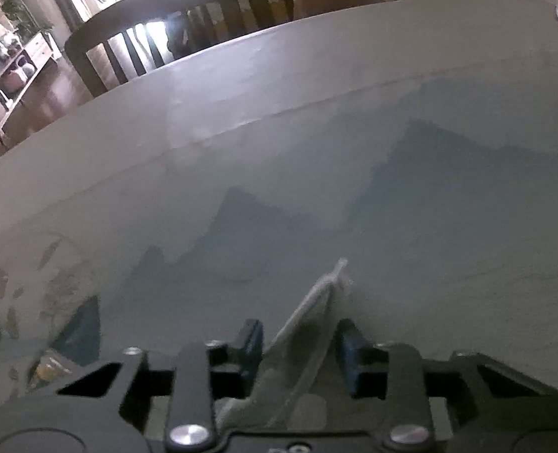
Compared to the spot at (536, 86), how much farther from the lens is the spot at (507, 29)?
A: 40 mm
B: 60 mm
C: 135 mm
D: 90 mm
B
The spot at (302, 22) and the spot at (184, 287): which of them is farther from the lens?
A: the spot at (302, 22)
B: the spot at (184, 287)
A
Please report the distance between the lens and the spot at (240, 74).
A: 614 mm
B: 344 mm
B
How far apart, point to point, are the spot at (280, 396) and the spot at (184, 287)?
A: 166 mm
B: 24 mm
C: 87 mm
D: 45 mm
C
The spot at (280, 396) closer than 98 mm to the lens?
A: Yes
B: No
B
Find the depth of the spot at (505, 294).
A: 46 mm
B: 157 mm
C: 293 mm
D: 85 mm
B
